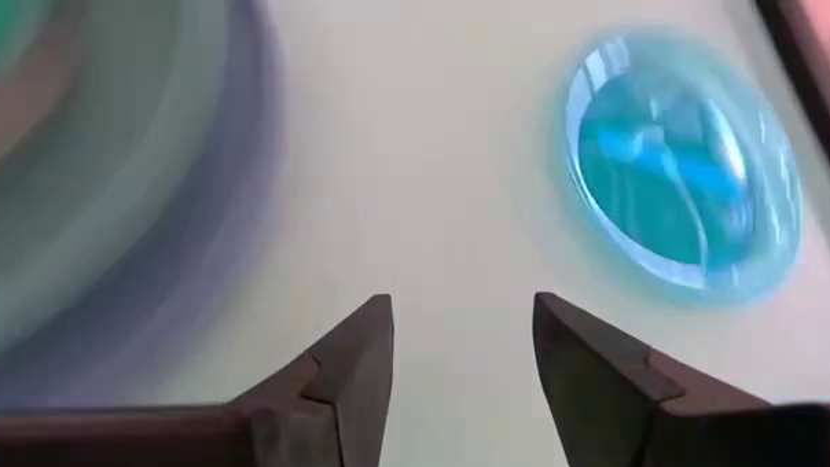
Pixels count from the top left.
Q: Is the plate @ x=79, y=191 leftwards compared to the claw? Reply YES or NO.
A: YES
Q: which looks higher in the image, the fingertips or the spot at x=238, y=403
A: the fingertips
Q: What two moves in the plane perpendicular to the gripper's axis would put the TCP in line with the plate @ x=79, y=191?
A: left by 131 mm / up by 20 mm
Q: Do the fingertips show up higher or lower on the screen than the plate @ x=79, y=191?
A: lower
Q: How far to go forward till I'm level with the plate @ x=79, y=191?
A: ~56 mm
